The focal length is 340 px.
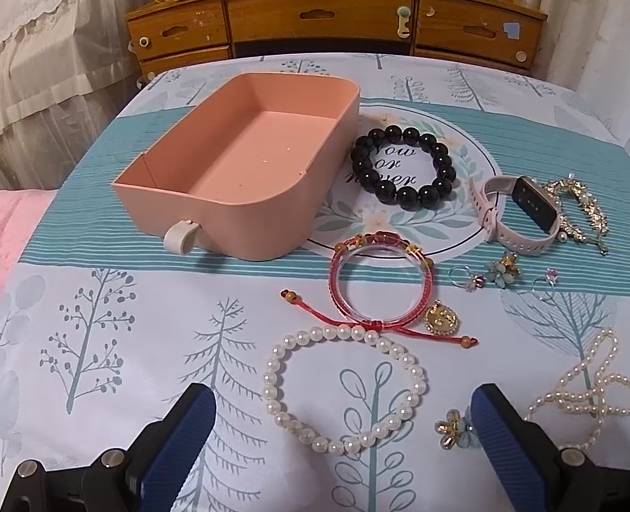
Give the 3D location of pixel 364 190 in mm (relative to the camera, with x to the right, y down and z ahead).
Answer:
(36, -48, 246)

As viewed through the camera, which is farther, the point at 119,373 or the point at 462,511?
the point at 119,373

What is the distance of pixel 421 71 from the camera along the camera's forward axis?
0.385 meters

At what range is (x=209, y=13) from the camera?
0.747m

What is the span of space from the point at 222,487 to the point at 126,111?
17.72 inches

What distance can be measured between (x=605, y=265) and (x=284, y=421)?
0.251 m

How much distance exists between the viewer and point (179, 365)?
17.5 cm

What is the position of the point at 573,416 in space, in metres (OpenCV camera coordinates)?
(0.142, 0.086, 0.134)

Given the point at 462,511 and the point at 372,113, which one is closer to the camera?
the point at 462,511

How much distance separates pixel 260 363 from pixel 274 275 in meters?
0.055

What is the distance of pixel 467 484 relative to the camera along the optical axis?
12.5cm

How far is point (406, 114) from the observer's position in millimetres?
313

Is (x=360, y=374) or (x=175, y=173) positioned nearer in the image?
(x=360, y=374)

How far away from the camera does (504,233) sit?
0.198 metres

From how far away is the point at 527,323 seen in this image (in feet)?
0.567

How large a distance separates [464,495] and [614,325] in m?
0.155

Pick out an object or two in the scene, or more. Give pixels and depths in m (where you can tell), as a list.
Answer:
- pink-strapped watch (515, 214): 0.225 m
- red cord bracelet (381, 284)
- small flower charm (456, 430): 0.141 m
- gold leaf bracelet (585, 209)
- white pearl bracelet (345, 388)
- pearl necklace (585, 390)

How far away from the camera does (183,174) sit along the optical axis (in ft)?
0.862
